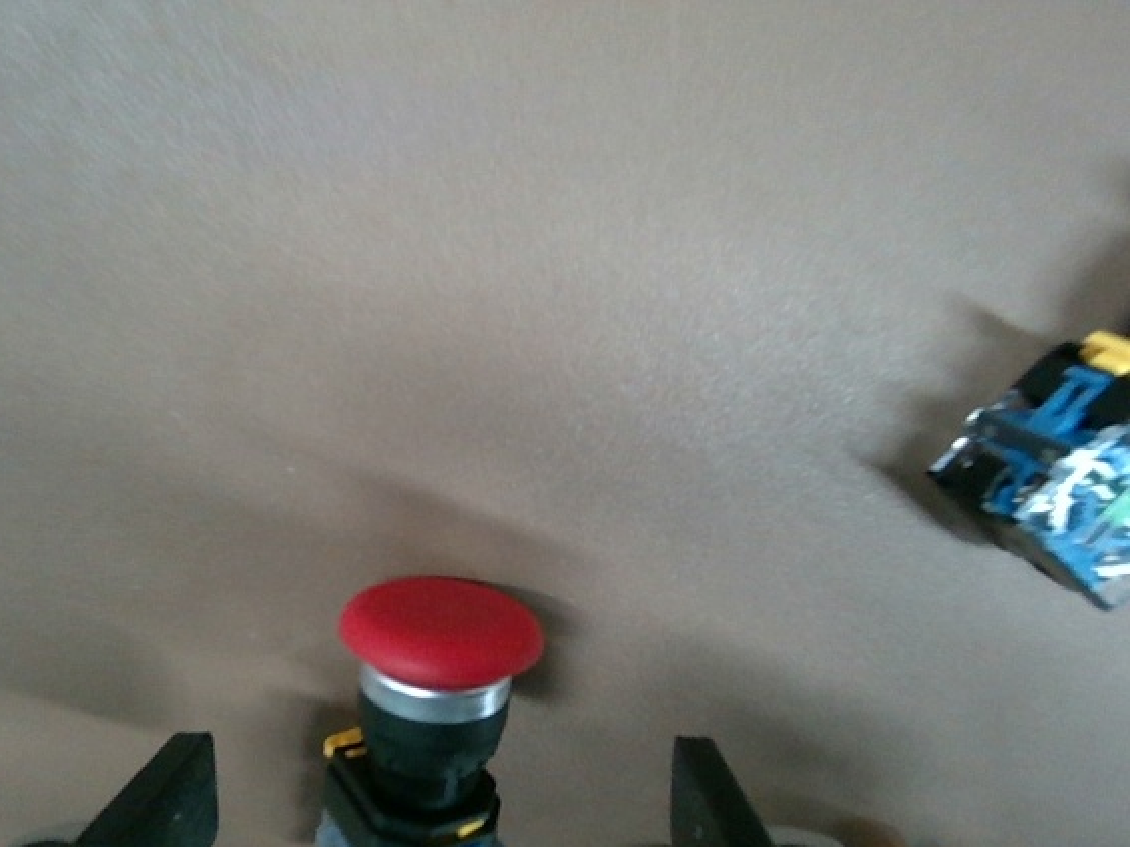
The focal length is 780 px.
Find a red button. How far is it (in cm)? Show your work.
Position in the image: (428, 631)
Edge pixels: (340, 633), (540, 633)
Apparent span = 540 - 340 = 200 px
Physical span: about 3.9 cm
Depth = focal length * physical span / apparent span = 780 * 3.9 / 200 = 15.2 cm
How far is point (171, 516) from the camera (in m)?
0.155
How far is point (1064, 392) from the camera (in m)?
0.157
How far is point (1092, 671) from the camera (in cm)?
19.4
